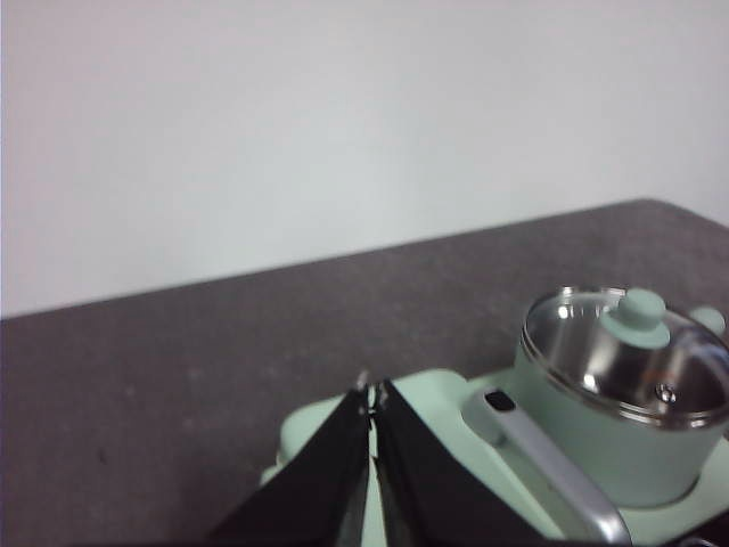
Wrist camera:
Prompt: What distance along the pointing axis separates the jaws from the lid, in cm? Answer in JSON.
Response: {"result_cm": 22.5}

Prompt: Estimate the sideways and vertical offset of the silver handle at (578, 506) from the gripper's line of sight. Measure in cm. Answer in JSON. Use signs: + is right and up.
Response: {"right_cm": 11.7, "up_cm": -16.0}

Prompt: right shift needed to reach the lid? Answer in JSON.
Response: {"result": true}

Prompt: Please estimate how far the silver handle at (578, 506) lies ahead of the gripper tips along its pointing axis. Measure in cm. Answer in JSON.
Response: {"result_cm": 13.0}

